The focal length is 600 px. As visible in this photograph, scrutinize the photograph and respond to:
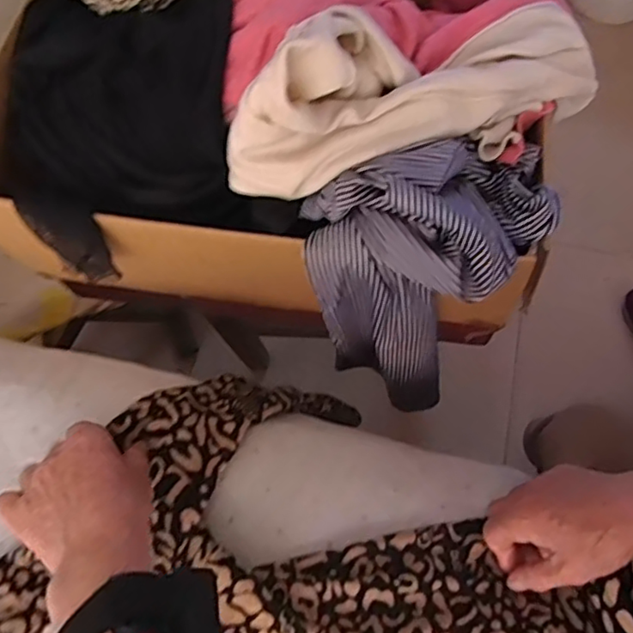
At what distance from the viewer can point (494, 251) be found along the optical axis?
1.265ft

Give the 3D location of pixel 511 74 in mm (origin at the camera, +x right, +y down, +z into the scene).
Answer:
(149, -185, 428)

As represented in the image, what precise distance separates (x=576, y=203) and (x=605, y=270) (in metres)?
0.578

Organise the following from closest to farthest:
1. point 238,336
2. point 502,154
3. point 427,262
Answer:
point 427,262
point 502,154
point 238,336

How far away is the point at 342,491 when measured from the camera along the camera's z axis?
0.500m

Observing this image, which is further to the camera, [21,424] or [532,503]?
[21,424]

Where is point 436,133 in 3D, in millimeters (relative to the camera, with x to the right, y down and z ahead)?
(90, -136, 428)

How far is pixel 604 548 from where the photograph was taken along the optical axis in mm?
398

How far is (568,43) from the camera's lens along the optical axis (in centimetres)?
45.2

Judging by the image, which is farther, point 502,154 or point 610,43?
point 610,43

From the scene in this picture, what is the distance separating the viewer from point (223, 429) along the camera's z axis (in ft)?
1.655

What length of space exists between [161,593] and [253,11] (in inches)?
16.00

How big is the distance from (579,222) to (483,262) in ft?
4.800

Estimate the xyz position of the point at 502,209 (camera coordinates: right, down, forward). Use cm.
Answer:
(14.0, -8.1, 43.5)

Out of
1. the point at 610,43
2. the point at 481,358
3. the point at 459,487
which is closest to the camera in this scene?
the point at 459,487

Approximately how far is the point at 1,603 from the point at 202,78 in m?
0.396

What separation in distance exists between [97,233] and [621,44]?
1.398 meters

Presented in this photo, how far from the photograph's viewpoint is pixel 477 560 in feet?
1.557

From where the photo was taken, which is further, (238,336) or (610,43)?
(610,43)

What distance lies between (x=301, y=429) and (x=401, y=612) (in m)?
0.157

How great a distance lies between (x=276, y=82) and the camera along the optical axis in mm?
358

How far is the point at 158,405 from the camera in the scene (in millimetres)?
516

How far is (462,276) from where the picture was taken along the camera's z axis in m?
0.405
